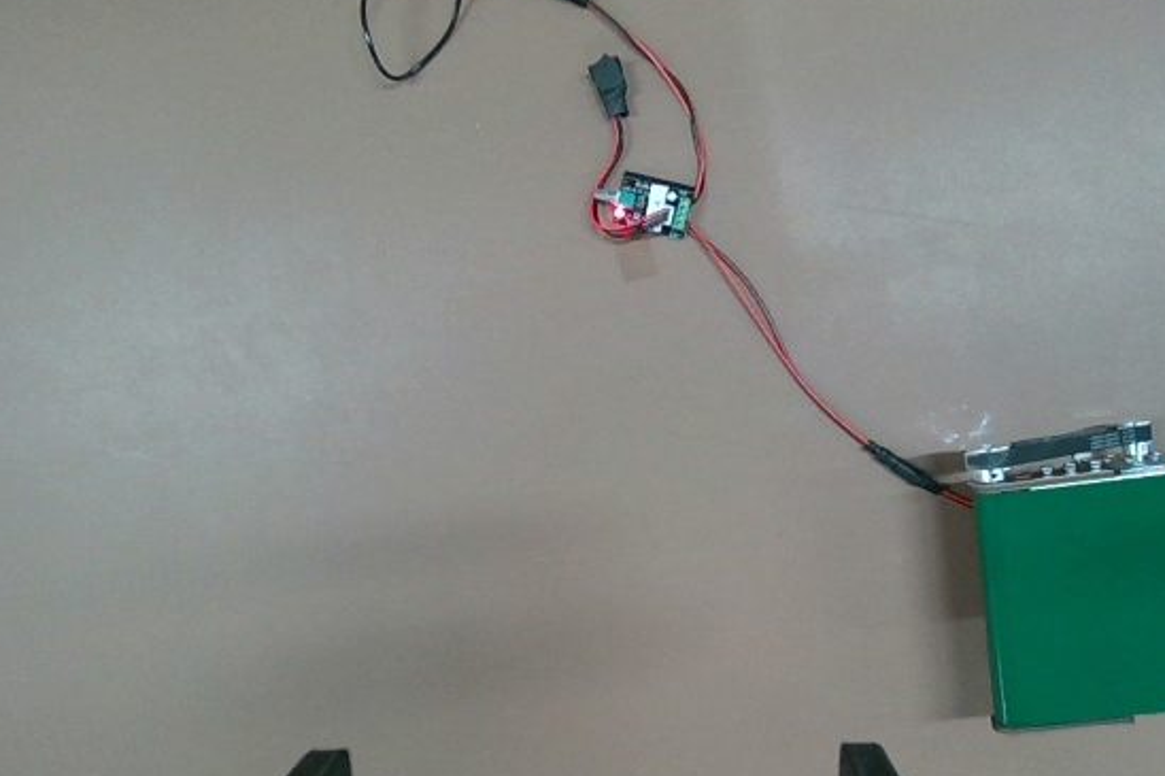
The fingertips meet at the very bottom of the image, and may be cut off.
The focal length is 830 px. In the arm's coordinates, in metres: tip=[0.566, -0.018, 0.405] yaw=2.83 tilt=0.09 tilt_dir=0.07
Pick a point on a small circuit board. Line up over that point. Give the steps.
Small circuit board: at (653, 200)
Spot straight below the gripper: (688, 470)
Offset right in the picture ≈ -0.020 m
Offset up in the picture ≈ 0.182 m
Picture right, in the arm's axes = (cos(yaw), sin(yaw)) = (cos(2.83), sin(2.83)) = (-0.952, 0.307)
Picture up, in the arm's axes = (-sin(yaw), cos(yaw)) = (-0.307, -0.952)
Move = offset right × picture right + offset up × picture up = -0.020 × (-0.952, 0.307) + 0.182 × (-0.307, -0.952) = (-0.037, -0.179) m
New position = tip + move = (0.566, -0.018) + (-0.037, -0.179) = (0.529, -0.197) m
Length of the move = √((-0.037)² + (-0.179)²) = 0.183 m
Lined up already (within 0.02 m)? 0.183 ≥ 0.02, so no
